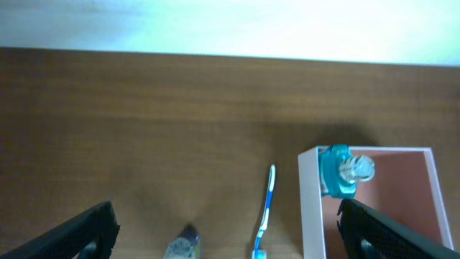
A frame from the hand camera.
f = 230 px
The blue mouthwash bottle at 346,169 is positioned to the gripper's right.
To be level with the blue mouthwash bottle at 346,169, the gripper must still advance 18cm.
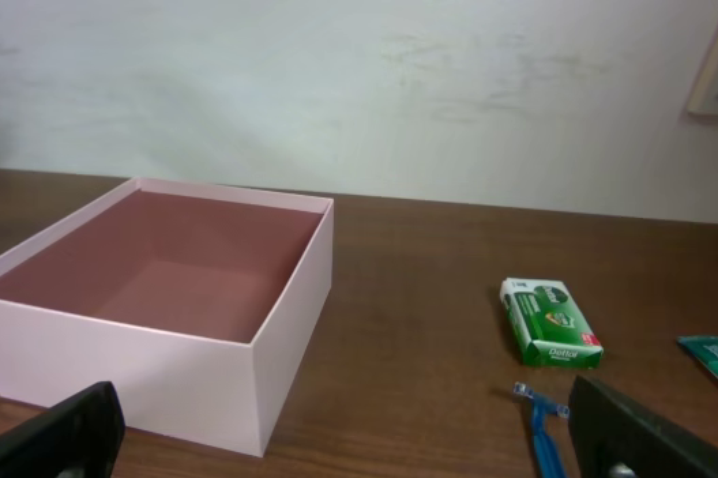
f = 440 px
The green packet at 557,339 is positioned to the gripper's right.
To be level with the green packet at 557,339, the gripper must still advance 20cm.
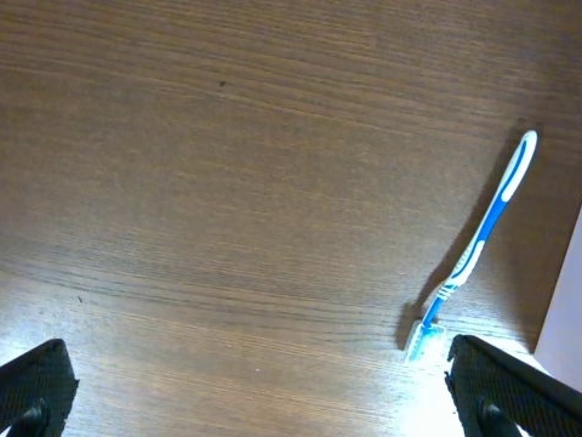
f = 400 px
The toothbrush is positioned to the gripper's right.
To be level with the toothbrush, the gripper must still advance 16cm.
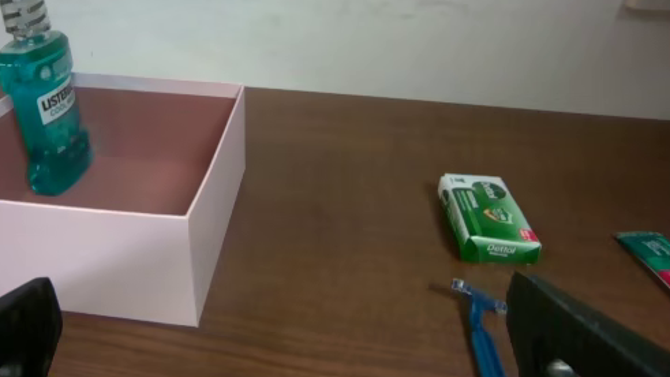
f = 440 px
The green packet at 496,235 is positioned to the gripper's right.
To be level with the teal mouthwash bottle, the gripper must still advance 26cm.
